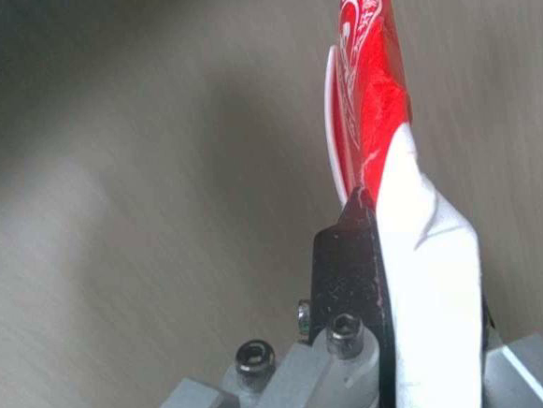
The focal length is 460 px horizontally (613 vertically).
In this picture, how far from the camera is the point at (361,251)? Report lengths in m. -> 0.108m
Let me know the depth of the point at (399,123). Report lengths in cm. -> 11.8cm
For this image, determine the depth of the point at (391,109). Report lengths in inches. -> 4.7in
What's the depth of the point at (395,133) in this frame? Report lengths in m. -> 0.116m
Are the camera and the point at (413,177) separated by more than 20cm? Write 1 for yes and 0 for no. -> 0
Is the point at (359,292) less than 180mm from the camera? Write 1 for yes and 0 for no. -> 1
